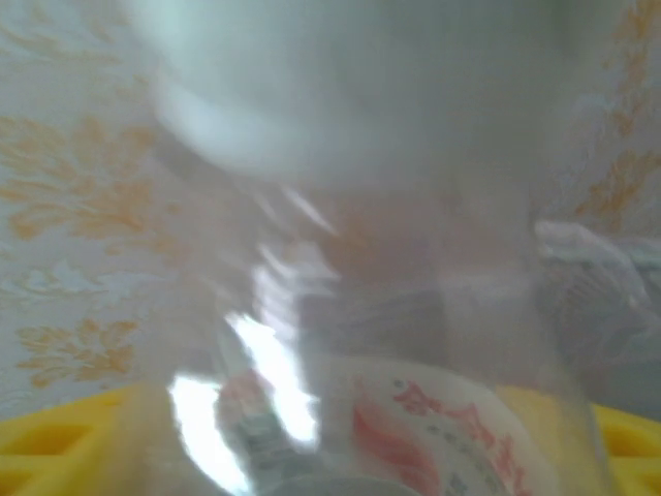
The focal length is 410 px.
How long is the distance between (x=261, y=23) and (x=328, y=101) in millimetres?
34

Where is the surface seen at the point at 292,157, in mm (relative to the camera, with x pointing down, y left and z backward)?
(-35, 12, -154)

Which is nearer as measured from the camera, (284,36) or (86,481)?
(86,481)

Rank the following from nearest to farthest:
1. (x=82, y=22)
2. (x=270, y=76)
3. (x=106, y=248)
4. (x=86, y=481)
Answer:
(x=86, y=481) < (x=82, y=22) < (x=270, y=76) < (x=106, y=248)

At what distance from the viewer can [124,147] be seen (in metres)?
0.131

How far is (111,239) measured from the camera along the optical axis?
15.1 centimetres

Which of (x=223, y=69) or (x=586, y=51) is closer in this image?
(x=223, y=69)

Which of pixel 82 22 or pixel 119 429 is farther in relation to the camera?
pixel 82 22

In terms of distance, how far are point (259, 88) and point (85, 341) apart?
5.40 inches

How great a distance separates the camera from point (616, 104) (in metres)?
0.194

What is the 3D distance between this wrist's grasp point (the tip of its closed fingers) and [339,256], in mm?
89

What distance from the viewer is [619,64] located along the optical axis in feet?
0.585

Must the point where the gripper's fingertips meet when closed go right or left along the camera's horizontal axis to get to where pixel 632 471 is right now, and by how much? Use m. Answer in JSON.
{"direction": "right", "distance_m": 0.043}

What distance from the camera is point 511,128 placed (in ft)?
0.595

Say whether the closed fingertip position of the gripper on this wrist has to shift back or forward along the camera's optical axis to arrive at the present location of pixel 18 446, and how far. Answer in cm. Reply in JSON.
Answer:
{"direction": "back", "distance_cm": 3.0}

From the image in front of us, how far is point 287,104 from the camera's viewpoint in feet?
0.458

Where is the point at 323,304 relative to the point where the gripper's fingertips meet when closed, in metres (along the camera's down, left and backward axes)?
(-0.011, 0.002, -0.078)

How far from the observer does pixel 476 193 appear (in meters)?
0.195

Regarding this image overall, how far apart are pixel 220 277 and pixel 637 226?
28.7cm

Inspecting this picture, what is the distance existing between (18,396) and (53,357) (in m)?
0.032

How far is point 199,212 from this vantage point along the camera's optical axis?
156mm

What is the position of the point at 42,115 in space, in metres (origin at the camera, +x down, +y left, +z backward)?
(-0.039, 0.083, -0.117)

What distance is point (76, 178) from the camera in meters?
0.133

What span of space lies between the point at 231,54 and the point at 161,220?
0.066 m

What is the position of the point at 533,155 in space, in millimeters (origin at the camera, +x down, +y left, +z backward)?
(-46, -102, -198)

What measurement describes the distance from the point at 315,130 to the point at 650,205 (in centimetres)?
25.1

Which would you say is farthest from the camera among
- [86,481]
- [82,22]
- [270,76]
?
[270,76]
